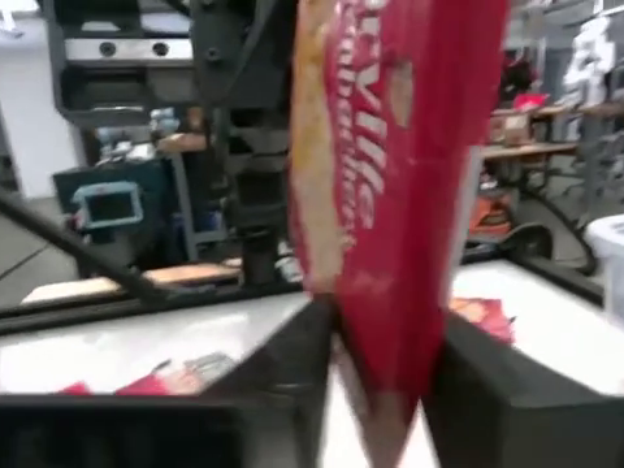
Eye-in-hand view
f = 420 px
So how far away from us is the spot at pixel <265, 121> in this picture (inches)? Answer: 8.8
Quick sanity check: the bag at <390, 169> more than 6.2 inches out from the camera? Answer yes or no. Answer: No.
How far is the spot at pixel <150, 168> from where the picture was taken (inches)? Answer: 93.3
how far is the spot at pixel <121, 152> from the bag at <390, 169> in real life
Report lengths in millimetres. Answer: 2638
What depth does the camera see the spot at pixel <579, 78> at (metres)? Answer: 2.738
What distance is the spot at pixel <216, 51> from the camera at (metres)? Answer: 0.161
